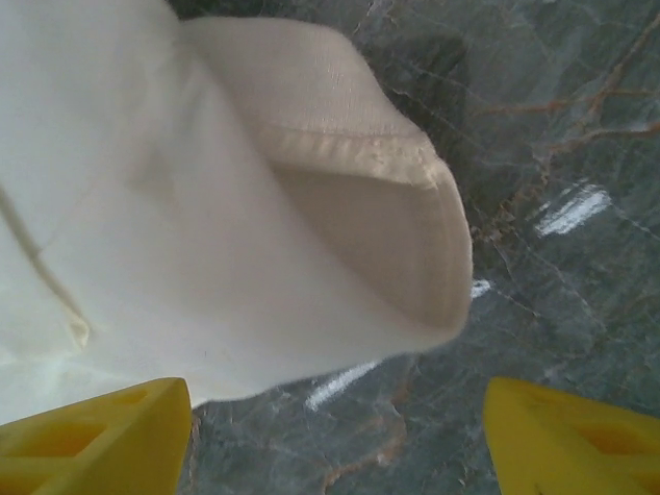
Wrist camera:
### Relative to the camera, is point column 163, row 405 nearer than point column 348, row 178? Format: JSON
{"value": true}

### the depth at point column 378, row 224 (centimeters)? Format: JSON
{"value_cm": 11.7}

### Can you tell how far point column 404, row 219 is from the camera (centimeters)? Format: JSON
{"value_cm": 11.6}

### Tell me the distance between point column 404, row 219 and point column 256, row 101. Measure in centimeters. Format: JSON
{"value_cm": 5.1}

### Depth estimate for point column 256, row 101, please. Measure in centimeters. Format: JSON
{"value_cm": 10.3}

